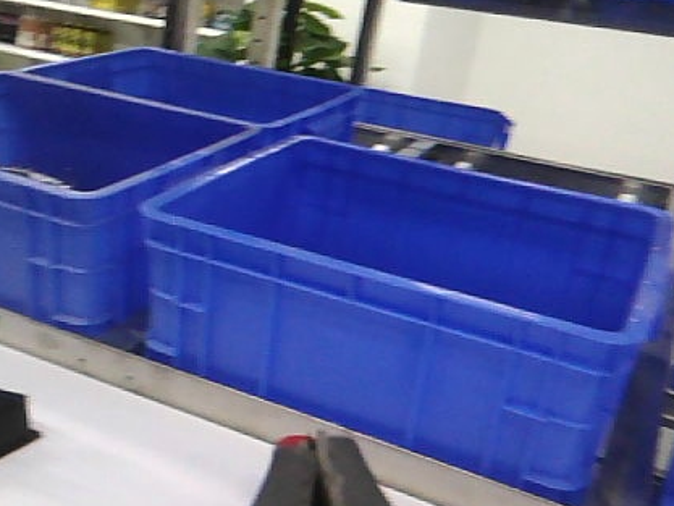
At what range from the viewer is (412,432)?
64.7 cm

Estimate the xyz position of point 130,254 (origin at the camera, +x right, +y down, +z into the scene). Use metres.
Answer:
(-0.205, 0.002, 0.782)

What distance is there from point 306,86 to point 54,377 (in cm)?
67.4

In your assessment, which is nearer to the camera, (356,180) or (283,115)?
(356,180)

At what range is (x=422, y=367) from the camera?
62.1 cm

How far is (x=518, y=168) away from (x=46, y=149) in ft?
2.681

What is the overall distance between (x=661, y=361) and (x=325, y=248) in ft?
1.283

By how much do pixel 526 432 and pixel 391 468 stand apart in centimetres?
11.5

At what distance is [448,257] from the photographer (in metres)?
0.909

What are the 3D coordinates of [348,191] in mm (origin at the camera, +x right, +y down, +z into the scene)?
(13, -72, 939)

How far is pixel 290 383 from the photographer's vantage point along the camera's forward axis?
2.244 feet

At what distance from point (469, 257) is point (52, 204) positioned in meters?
0.448

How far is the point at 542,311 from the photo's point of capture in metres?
0.882

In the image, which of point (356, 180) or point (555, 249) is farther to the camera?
point (356, 180)

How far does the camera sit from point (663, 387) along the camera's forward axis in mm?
802

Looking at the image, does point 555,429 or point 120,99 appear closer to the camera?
point 555,429

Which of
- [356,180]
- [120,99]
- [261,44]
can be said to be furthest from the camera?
[261,44]

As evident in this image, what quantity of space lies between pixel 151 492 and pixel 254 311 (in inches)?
6.66

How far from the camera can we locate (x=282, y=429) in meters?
0.685

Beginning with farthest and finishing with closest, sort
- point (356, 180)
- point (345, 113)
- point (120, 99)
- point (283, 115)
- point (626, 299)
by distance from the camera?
1. point (283, 115)
2. point (345, 113)
3. point (120, 99)
4. point (356, 180)
5. point (626, 299)

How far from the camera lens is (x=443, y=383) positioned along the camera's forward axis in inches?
24.44

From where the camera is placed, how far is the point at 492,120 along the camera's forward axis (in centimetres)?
223.1

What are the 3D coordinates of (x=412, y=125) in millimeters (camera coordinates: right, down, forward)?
(216, -363, 2300)
